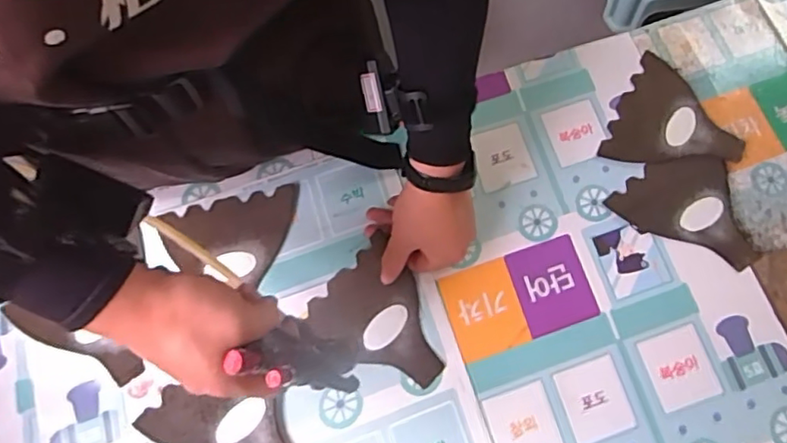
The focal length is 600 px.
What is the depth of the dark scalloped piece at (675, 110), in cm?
63.5
